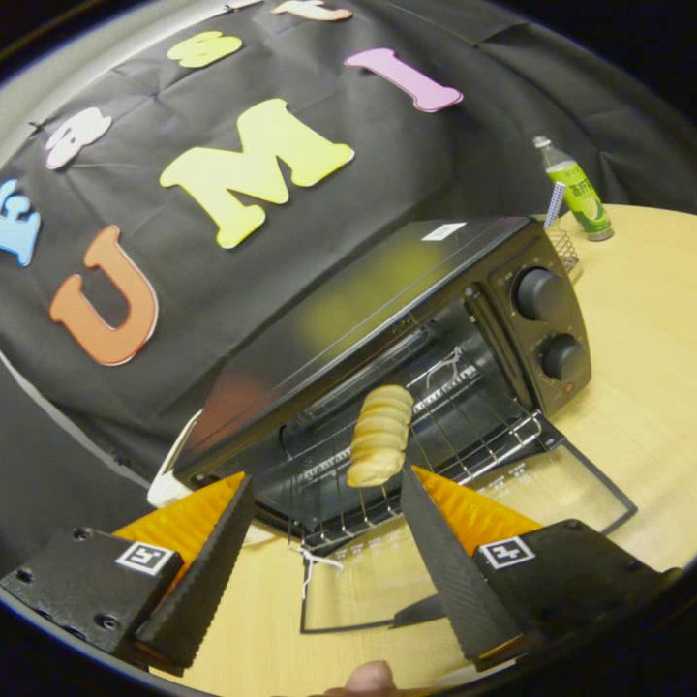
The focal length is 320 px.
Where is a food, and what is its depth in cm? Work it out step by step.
Position in the image: (380, 437)
Endpoints: (353, 432), (408, 442)
Size in the image = √((408 - 353)² + (442 - 432)²) = 56 px
Physical size ≈ 4.4 cm
Distance = focal length · physical size / size in the image = 320 · 4.4 / 56 = 25.1 cm
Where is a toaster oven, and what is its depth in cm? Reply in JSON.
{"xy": [397, 320], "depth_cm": 16.9}
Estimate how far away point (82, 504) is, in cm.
56.9
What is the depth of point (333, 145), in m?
0.519
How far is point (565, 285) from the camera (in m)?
0.156
